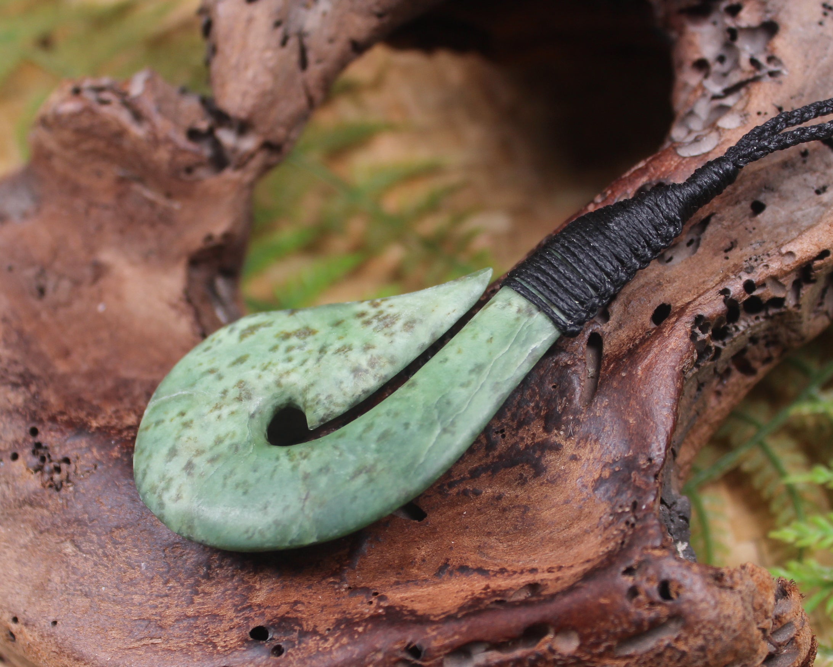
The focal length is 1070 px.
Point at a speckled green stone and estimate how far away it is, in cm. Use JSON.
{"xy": [324, 382], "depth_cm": 11.3}
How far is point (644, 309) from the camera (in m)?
0.115
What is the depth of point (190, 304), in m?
0.130
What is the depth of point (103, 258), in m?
0.131
